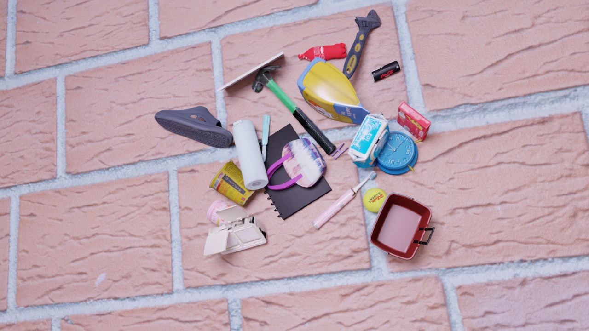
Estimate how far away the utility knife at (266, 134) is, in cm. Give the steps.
Edges: (267, 114), (263, 161)
Physical size across the view ≈ 13.6 cm
Size in pixels = √((267 - 263)² + (161 - 114)²) = 47 px
Focal length ≈ 420 px
Depth = focal length · physical size / size in pixels = 420 · 13.6 / 47 = 121.5 cm
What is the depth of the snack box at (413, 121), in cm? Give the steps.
Edges: (398, 110), (427, 133)
Physical size across the view ≈ 9.7 cm
Size in pixels = √((427 - 398)² + (133 - 110)²) = 37 px
Depth = focal length · physical size / size in pixels = 420 · 9.7 / 37 = 110.1 cm
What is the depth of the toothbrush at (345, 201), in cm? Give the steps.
Edges: (314, 226), (375, 172)
Physical size across the view ≈ 22.3 cm
Size in pixels = √((375 - 314)² + (226 - 172)²) = 81 px
Depth = focal length · physical size / size in pixels = 420 · 22.3 / 81 = 115.6 cm
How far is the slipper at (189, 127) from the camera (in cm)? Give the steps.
Edges: (157, 112), (233, 140)
Physical size across the view ≈ 24.1 cm
Size in pixels = √((233 - 157)² + (140 - 112)²) = 81 px
Depth = focal length · physical size / size in pixels = 420 · 24.1 / 81 = 125.0 cm
